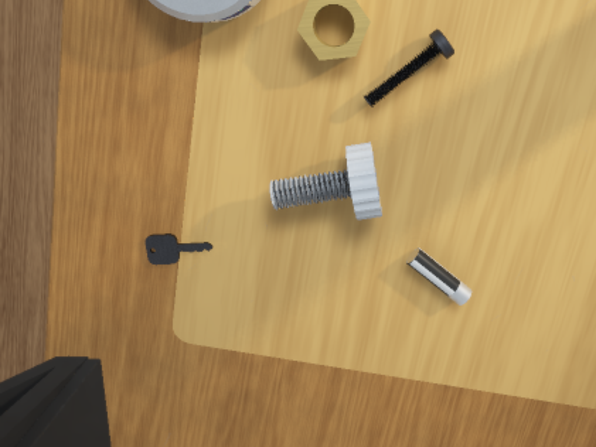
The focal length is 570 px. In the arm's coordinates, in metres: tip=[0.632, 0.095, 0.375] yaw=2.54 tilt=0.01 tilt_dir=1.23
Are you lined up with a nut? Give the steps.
Nut: pixel (310, 24)
Going straight down, the gripper lands at: (360, 99)
Gap right in the picture ≈ -0.031 m
Gap up in the picture ≈ 0.047 m
Picture right, in the arm's axes = (cos(yaw), sin(yaw)) = (cos(2.54), sin(2.54)) = (-0.824, 0.566)
Picture up, in the arm's axes = (-sin(yaw), cos(yaw)) = (-0.566, -0.824)
Move = gap right · picture right + gap up · picture up = -0.031 · (-0.824, 0.566) + 0.047 · (-0.566, -0.824) = (-0.001, -0.056) m
Goal = tip + move = (0.632, 0.095) + (-0.001, -0.056) = (0.631, 0.039) m
Distance to move = √((-0.001)² + (-0.056)²) = 0.056 m
Lined up (within 0.02 m)? 0.056 ≥ 0.02, so no
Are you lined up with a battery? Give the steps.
Battery: pixel (439, 276)
Going straight down, the gripper lands at: (360, 99)
Gap right in the picture ≈ 0.056 m
Gap up in the picture ≈ -0.119 m
Picture right, in the arm's axes = (cos(yaw), sin(yaw)) = (cos(2.54), sin(2.54)) = (-0.824, 0.566)
Picture up, in the arm's axes = (-sin(yaw), cos(yaw)) = (-0.566, -0.824)
Move = gap right · picture right + gap up · picture up = 0.056 · (-0.824, 0.566) + (-0.119) · (-0.566, -0.824) = (0.021, 0.130) m
Goal = tip + move = (0.632, 0.095) + (0.021, 0.130) = (0.653, 0.225) m
Distance to move = √(0.021² + 0.130²) = 0.132 m
Lined up (within 0.02 m)? 0.132 ≥ 0.02, so no
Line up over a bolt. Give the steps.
Bolt: pixel (412, 67)
Going straight down, the gripper lands at: (360, 99)
Gap right in the picture ≈ 0.032 m
Gap up in the picture ≈ 0.022 m
Picture right, in the arm's axes = (cos(yaw), sin(yaw)) = (cos(2.54), sin(2.54)) = (-0.824, 0.566)
Picture up, in the arm's axes = (-sin(yaw), cos(yaw)) = (-0.566, -0.824)
Move = gap right · picture right + gap up · picture up = 0.032 · (-0.824, 0.566) + 0.022 · (-0.566, -0.824) = (-0.039, 0.000) m
Goal = tip + move = (0.632, 0.095) + (-0.039, 0.000) = (0.593, 0.095) m
Distance to move = √((-0.039)² + 0.000²) = 0.039 m
Lined up before the move (within 0.02 m)? 0.039 ≥ 0.02, so no
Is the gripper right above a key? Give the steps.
Key: pixel (170, 248)
Going straight down, the gripper lands at: (360, 99)
Gap right in the picture ≈ -0.132 m
Gap up in the picture ≈ -0.106 m
Picture right, in the arm's axes = (cos(yaw), sin(yaw)) = (cos(2.54), sin(2.54)) = (-0.824, 0.566)
Picture up, in the arm's axes = (-sin(yaw), cos(yaw)) = (-0.566, -0.824)
Move = gap right · picture right + gap up · picture up = -0.132 · (-0.824, 0.566) + (-0.106) · (-0.566, -0.824) = (0.169, 0.013) m
Goal = tip + move = (0.632, 0.095) + (0.169, 0.013) = (0.801, 0.108) m
Distance to move = √(0.169² + 0.013²) = 0.169 m
Lined up (within 0.02 m)? 0.169 ≥ 0.02, so no
